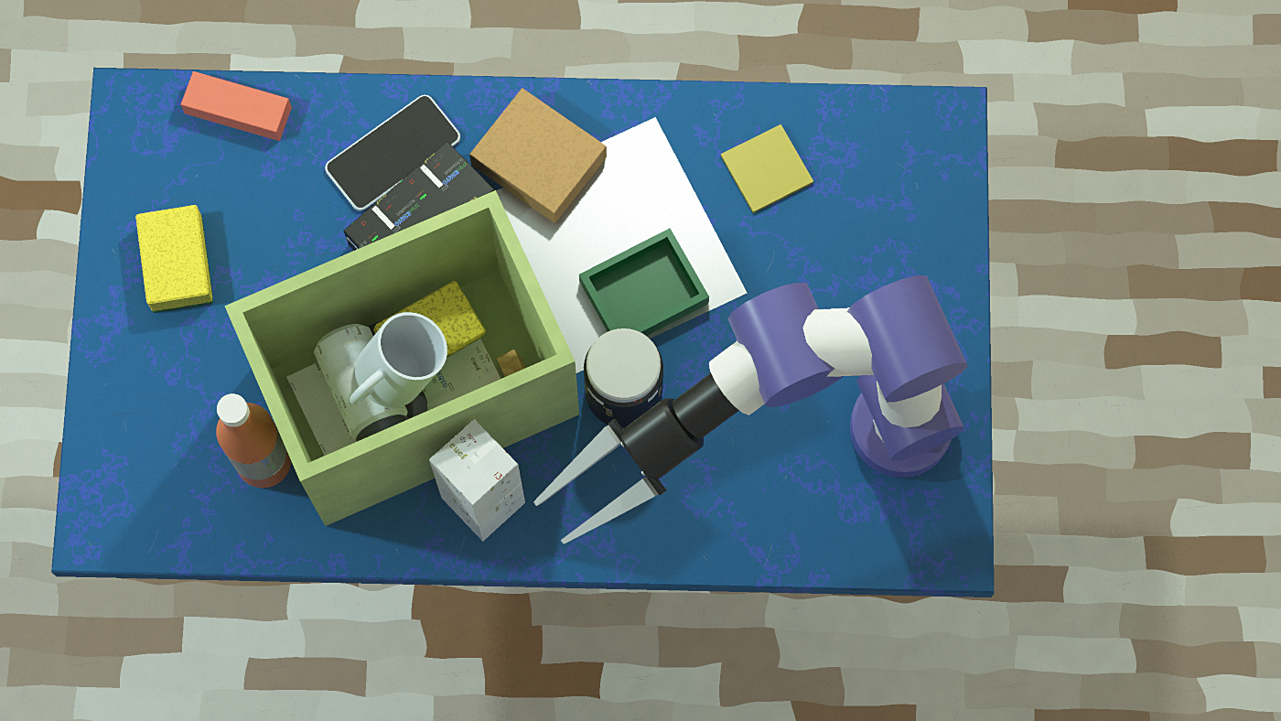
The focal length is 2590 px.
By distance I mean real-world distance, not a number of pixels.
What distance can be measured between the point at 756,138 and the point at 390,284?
458 mm

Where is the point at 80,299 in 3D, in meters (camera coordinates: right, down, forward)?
(-0.618, -0.067, 2.858)

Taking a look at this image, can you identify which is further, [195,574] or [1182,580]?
[1182,580]

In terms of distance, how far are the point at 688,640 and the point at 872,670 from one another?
265 mm

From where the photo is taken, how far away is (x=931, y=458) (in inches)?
109.33

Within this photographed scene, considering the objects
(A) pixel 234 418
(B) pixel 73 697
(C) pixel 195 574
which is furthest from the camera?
(B) pixel 73 697

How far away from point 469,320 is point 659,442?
368 millimetres

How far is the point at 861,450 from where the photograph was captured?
2.79 metres

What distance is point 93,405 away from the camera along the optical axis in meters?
2.83

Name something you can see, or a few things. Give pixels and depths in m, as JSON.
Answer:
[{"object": "box", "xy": [538, 155], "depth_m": 2.865}, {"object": "block", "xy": [236, 105], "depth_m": 2.887}]

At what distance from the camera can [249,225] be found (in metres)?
2.88

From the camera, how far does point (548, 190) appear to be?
2854mm

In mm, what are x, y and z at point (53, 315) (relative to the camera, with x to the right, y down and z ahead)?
(-866, -67, 3820)

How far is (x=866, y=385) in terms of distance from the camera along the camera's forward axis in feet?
8.88

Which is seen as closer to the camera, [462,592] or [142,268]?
[142,268]

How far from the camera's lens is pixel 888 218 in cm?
288.6

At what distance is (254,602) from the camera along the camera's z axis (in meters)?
3.71

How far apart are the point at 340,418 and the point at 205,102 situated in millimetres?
395
